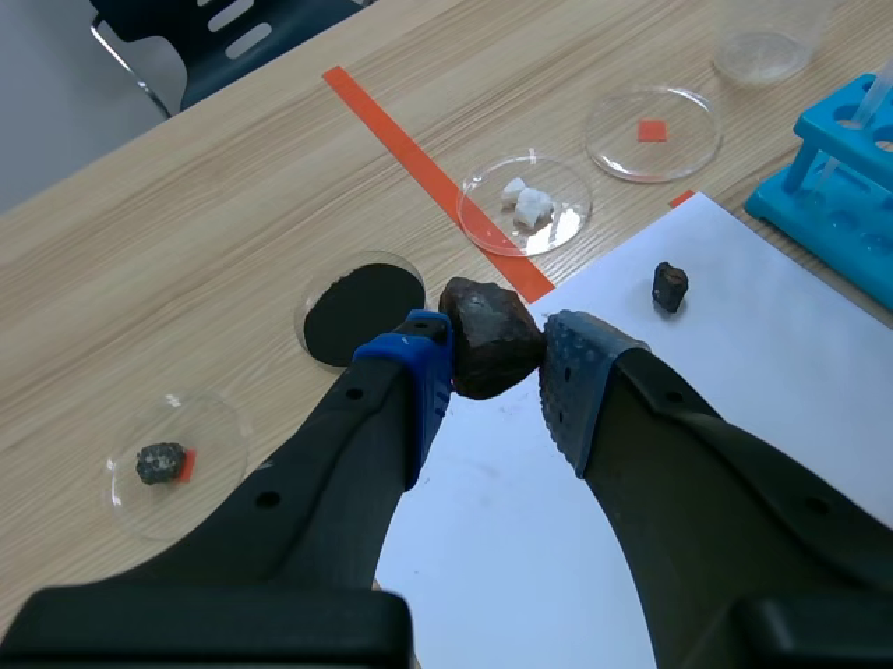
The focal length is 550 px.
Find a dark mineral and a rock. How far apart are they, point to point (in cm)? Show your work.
Dark mineral: pixel (159, 460), depth ≈ 31.6 cm
Rock: pixel (671, 282), depth ≈ 30.7 cm
Difference in the image plane ≈ 31.0 cm
Depth difference = 31.6 − 30.7 = 0.9 cm
Distance = √(difference in the image plane² + depth difference²) = √(31.0² + 0.9²) = 31.0 cm
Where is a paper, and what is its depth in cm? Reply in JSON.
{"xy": [504, 558], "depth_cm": 27.3}
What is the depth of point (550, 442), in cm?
29.7
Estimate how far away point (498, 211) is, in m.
0.383
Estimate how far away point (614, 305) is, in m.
0.330
